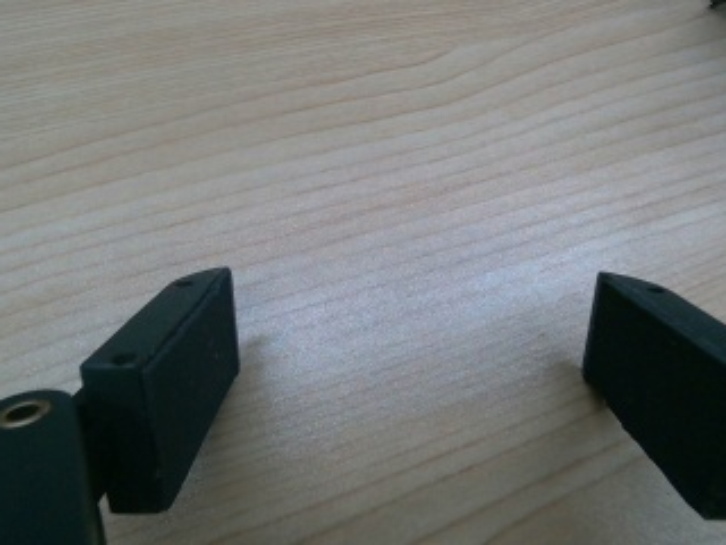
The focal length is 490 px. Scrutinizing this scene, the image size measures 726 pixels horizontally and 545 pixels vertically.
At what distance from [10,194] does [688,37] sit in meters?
0.215

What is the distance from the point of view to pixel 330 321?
4.58 inches

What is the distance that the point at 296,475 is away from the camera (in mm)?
100

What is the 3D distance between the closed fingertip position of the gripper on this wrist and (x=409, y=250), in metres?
0.018

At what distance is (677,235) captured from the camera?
0.128m

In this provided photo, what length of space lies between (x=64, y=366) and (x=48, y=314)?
15mm

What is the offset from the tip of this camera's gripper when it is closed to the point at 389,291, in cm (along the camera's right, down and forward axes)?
(-0.4, -0.3, 0.6)

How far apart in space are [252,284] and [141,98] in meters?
0.073

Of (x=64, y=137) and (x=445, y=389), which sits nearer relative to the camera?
(x=445, y=389)

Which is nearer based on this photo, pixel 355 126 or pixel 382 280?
pixel 382 280

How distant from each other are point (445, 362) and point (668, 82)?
0.120 meters

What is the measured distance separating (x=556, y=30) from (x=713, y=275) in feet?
0.314

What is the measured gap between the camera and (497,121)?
0.146 m

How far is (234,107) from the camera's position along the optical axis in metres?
0.147

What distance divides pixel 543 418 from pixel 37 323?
0.384ft

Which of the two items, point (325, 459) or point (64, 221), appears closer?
point (325, 459)

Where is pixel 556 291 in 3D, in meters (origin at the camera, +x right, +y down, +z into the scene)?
(0.048, 0.005, 0.120)

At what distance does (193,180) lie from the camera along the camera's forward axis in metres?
0.134

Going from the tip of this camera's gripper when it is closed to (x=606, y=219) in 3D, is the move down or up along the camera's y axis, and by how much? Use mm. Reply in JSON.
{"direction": "up", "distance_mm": 22}

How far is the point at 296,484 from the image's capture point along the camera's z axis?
0.325 ft

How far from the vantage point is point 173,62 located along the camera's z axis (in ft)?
0.509

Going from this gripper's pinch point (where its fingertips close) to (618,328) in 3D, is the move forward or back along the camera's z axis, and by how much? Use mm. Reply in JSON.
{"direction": "back", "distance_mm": 29}

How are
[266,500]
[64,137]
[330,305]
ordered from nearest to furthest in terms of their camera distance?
[266,500]
[330,305]
[64,137]

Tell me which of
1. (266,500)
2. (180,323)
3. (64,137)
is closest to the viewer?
(180,323)

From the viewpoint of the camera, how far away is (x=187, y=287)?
84 millimetres

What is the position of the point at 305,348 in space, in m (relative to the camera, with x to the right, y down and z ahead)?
(-0.013, 0.017, 0.113)

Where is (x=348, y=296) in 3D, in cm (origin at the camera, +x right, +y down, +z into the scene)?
(-0.4, 0.6, 11.9)
